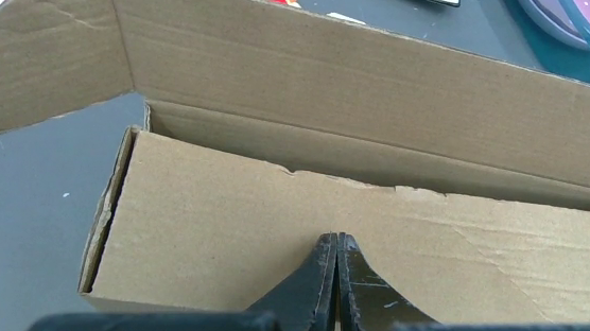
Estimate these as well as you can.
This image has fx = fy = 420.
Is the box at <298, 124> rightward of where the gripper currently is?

No.

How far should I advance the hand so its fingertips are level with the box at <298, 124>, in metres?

Around 0.043 m.

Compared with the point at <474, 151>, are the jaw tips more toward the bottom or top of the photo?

Bottom.

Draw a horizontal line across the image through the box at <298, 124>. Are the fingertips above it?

No.

